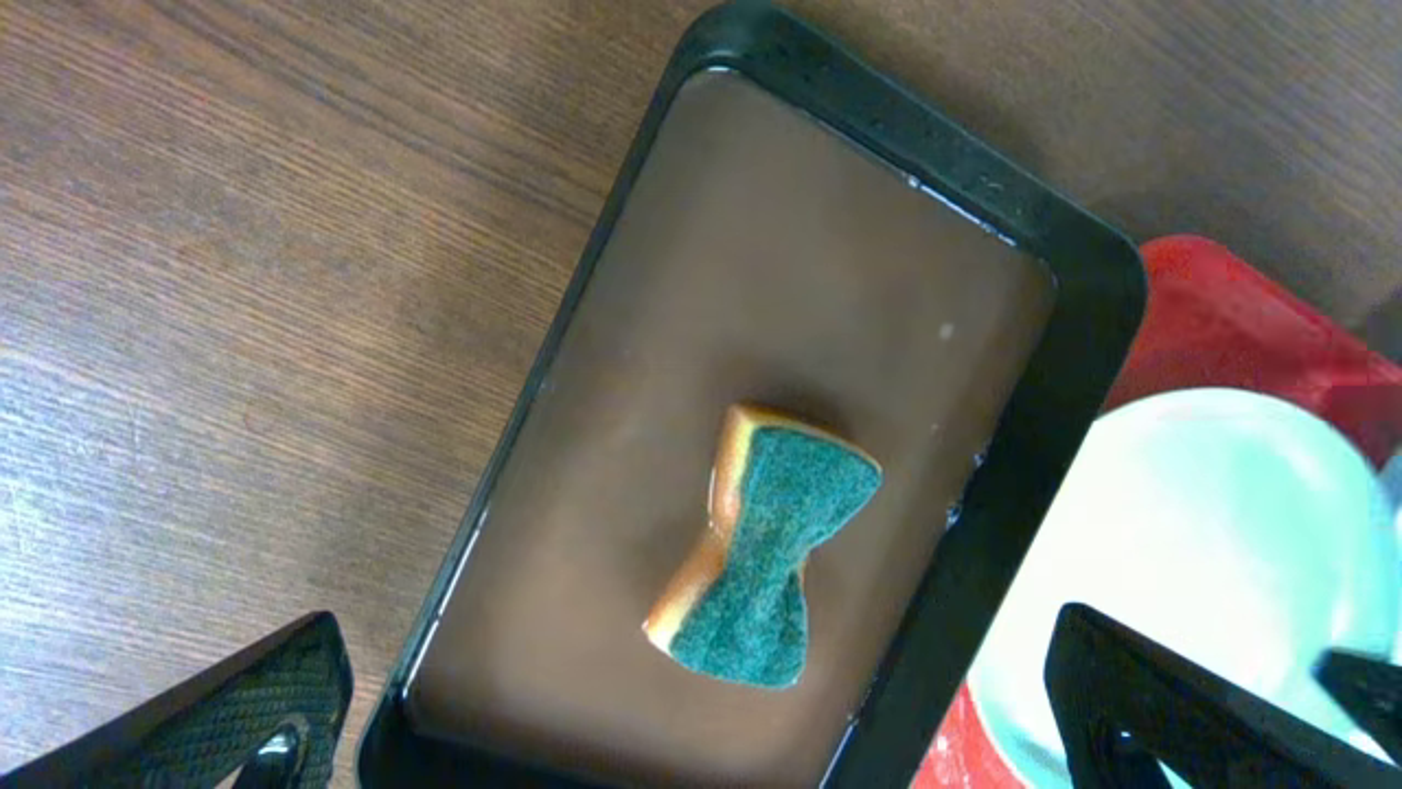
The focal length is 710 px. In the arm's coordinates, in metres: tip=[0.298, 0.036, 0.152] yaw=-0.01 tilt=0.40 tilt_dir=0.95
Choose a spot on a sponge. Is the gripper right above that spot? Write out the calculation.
Sponge: at (796, 481)
Where the gripper would land: (596, 432)
Error right in the picture ≈ 0.063 m
Error up in the picture ≈ -0.013 m
Picture right, in the arm's axes = (cos(yaw), sin(yaw)) = (cos(-0.01), sin(-0.01)) = (1.000, -0.010)
Picture up, in the arm's axes = (-sin(yaw), cos(yaw)) = (0.010, 1.000)
Move = error right × picture right + error up × picture up = 0.063 × (1.000, -0.010) + (-0.013) × (0.010, 1.000) = (0.063, -0.014) m
Target = tip + move = (0.298, 0.036) + (0.063, -0.014) = (0.361, 0.022) m
Distance to move = √(0.063² + (-0.014)²) = 0.065 m
Lined up (within 0.02 m)? 0.065 ≥ 0.02, so no
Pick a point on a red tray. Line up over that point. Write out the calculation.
Red tray: at (1230, 332)
Where the gripper would land: (596, 432)
Error right in the picture ≈ 0.280 m
Error up in the picture ≈ 0.035 m
Picture right, in the arm's axes = (cos(yaw), sin(yaw)) = (cos(-0.01), sin(-0.01)) = (1.000, -0.010)
Picture up, in the arm's axes = (-sin(yaw), cos(yaw)) = (0.010, 1.000)
Move = error right × picture right + error up × picture up = 0.280 × (1.000, -0.010) + 0.035 × (0.010, 1.000) = (0.280, 0.032) m
Target = tip + move = (0.298, 0.036) + (0.280, 0.032) = (0.578, 0.068) m
Distance to move = √(0.280² + 0.032²) = 0.282 m
Lined up already (within 0.02 m)? 0.282 ≥ 0.02, so no
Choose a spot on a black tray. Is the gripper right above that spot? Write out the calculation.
Black tray: at (748, 40)
Where the gripper would land: (596, 432)
Error right in the picture ≈ 0.049 m
Error up in the picture ≈ 0.129 m
Picture right, in the arm's axes = (cos(yaw), sin(yaw)) = (cos(-0.01), sin(-0.01)) = (1.000, -0.010)
Picture up, in the arm's axes = (-sin(yaw), cos(yaw)) = (0.010, 1.000)
Move = error right × picture right + error up × picture up = 0.049 × (1.000, -0.010) + 0.129 × (0.010, 1.000) = (0.050, 0.129) m
Target = tip + move = (0.298, 0.036) + (0.050, 0.129) = (0.348, 0.165) m
Distance to move = √(0.050² + 0.129²) = 0.138 m
Lined up (within 0.02 m)? 0.138 ≥ 0.02, so no
